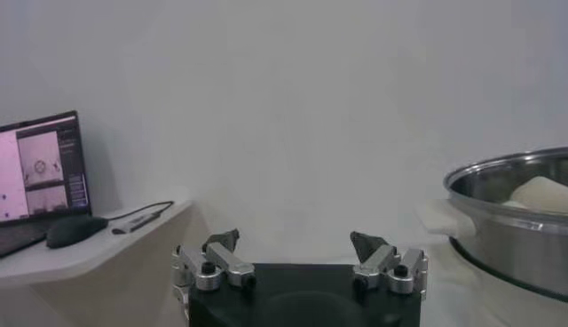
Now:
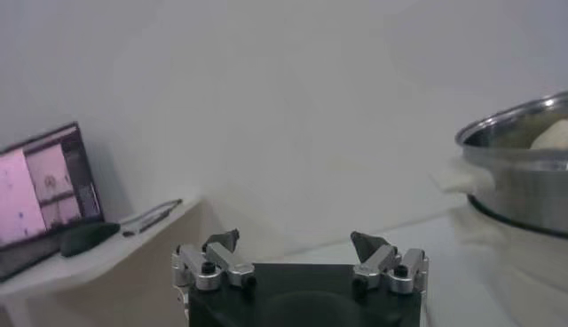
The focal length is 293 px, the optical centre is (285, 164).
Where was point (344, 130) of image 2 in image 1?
[339, 153]
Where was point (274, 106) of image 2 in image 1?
[275, 121]
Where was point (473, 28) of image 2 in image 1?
[469, 75]
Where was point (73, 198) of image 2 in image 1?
[61, 187]
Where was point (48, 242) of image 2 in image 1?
[30, 229]
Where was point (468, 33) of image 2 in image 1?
[464, 78]
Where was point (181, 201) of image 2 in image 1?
[172, 203]
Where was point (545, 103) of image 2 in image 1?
[526, 157]
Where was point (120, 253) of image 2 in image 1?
[109, 252]
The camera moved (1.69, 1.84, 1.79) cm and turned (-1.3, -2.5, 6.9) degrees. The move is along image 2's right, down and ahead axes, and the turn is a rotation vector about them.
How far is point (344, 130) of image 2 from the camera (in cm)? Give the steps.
Match in image 1: (339, 153)
Lens distortion: small
Corrected for the turn = (339, 153) rotated by (1.3, 2.5, -6.9) degrees = (350, 139)
Shift in y = 139 - 130 = 9 px, too small to triangulate
Depth ~ 63.5 cm
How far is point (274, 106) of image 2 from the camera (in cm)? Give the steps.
Match in image 1: (275, 121)
Lens distortion: small
Corrected for the turn = (275, 121) rotated by (1.3, 2.5, -6.9) degrees = (282, 115)
Shift in y = 115 - 106 = 9 px, too small to triangulate
Depth ~ 65.2 cm
